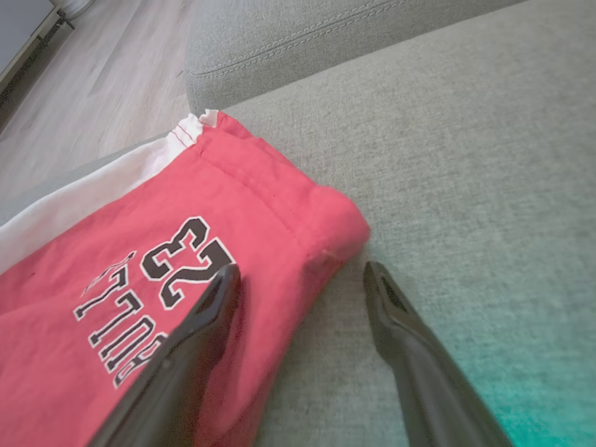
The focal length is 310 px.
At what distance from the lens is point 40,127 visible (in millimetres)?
1473

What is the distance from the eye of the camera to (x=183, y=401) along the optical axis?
63 mm

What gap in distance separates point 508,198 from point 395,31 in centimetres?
25.3

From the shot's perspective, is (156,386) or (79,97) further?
(79,97)

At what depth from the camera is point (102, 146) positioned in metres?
1.094

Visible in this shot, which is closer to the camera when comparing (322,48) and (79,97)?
(322,48)

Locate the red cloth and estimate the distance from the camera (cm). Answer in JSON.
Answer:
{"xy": [85, 297], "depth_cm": 12.7}

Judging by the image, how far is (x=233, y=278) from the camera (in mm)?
100

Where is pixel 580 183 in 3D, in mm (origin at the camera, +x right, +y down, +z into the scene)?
(81, -12, 86)

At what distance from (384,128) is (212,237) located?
0.275 feet

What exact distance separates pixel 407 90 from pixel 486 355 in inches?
4.46

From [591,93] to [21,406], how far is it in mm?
231

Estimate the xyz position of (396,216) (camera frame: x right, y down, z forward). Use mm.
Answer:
(33, -2, 102)

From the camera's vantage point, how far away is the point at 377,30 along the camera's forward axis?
0.937ft

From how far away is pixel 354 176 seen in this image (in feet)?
0.391

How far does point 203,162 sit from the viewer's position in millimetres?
161

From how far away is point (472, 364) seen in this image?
0.072 m
